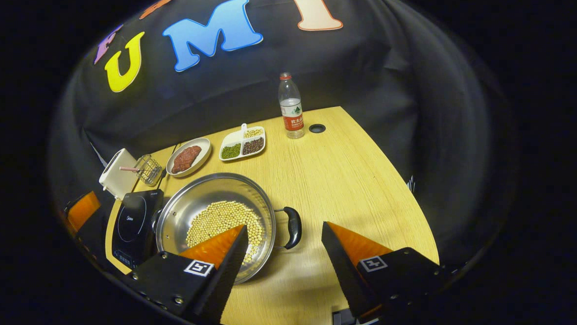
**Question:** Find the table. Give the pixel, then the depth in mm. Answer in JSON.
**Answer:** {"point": [357, 177], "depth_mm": 335}

